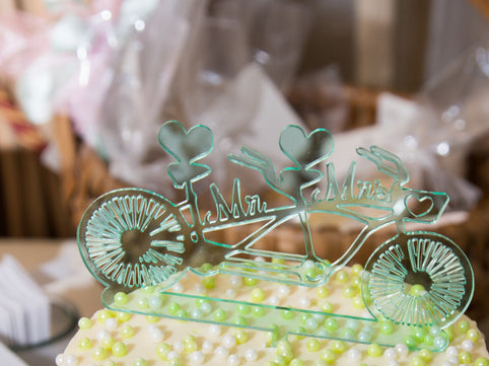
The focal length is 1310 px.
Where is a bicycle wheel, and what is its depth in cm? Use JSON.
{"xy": [418, 280], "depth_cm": 52.8}
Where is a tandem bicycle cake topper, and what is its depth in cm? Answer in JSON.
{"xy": [249, 243], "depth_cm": 54.7}
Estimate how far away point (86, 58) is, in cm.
81.1
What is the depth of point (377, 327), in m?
0.54
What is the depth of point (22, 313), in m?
0.67
